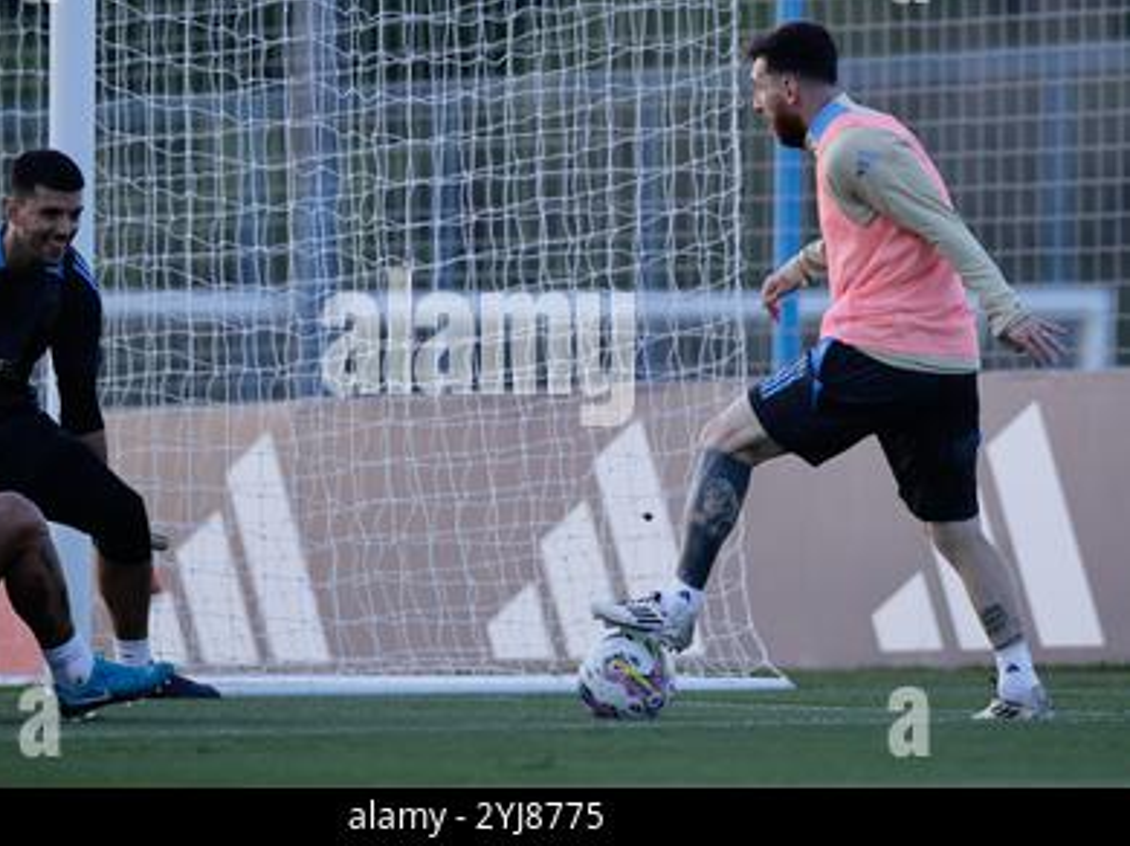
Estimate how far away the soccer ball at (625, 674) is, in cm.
1818.7
